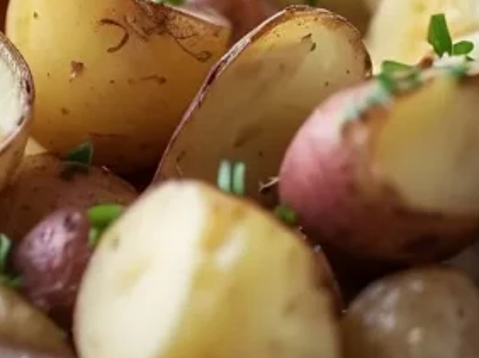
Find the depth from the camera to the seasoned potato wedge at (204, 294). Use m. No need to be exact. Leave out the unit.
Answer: 0.39
